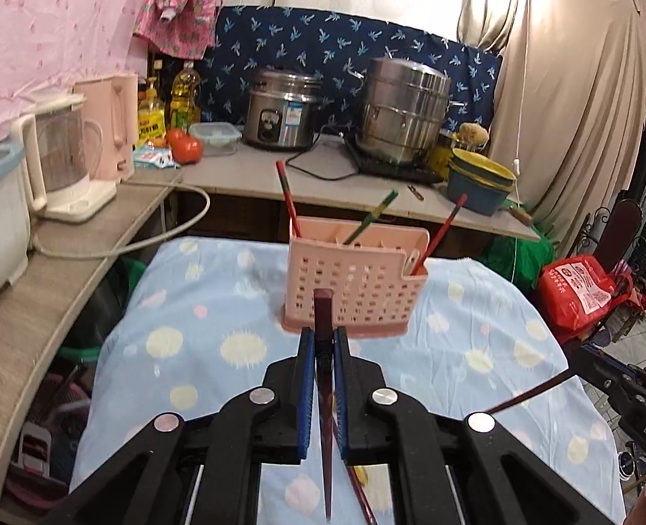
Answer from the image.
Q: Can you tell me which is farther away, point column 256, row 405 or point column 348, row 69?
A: point column 348, row 69
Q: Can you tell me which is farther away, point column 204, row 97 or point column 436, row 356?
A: point column 204, row 97
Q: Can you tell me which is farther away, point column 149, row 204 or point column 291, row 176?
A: point column 291, row 176
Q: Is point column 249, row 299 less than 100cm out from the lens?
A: Yes.
